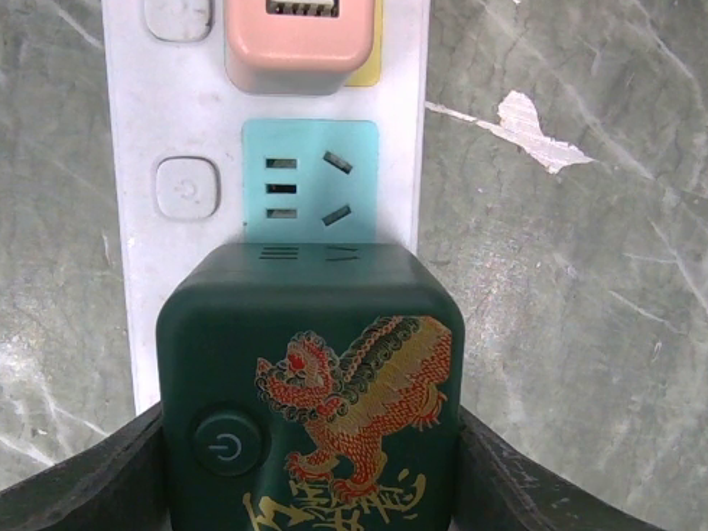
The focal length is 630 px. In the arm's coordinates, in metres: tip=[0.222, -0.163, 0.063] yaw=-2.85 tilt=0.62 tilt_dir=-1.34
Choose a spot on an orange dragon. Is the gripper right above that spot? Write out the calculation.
Orange dragon: at (364, 392)
Going straight down, the gripper lands at: (318, 411)
Gap right in the picture ~ 0.008 m
Gap up in the picture ~ 0.017 m
Picture right, in the arm's axes = (cos(yaw), sin(yaw)) = (cos(-2.85), sin(-2.85)) = (-0.958, -0.287)
Picture up, in the arm's axes = (-sin(yaw), cos(yaw)) = (0.287, -0.958)
Move = gap right * picture right + gap up * picture up = 0.008 * (-0.958, -0.287) + 0.017 * (0.287, -0.958) = (-0.003, -0.019) m
New position = tip + move = (0.222, -0.163) + (-0.003, -0.019) = (0.219, -0.182) m
Length of the move = sqrt((-0.003)**2 + (-0.019)**2) = 0.019 m
Lined up (within 0.02 m)? 0.019 < 0.02, so yes
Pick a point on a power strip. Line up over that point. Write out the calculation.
Power strip: at (185, 113)
Going straight down, the gripper lands at: (318, 411)
Gap right in the picture ~ -0.033 m
Gap up in the picture ~ 0.068 m
Picture right, in the arm's axes = (cos(yaw), sin(yaw)) = (cos(-2.85), sin(-2.85)) = (-0.958, -0.287)
Picture up, in the arm's axes = (-sin(yaw), cos(yaw)) = (0.287, -0.958)
Move = gap right * picture right + gap up * picture up = -0.033 * (-0.958, -0.287) + 0.068 * (0.287, -0.958) = (0.051, -0.056) m
New position = tip + move = (0.222, -0.163) + (0.051, -0.056) = (0.273, -0.219) m
Length of the move = sqrt(0.051**2 + (-0.056)**2) = 0.076 m
Already lined up (within 0.02 m)? 0.076 >= 0.02, so no
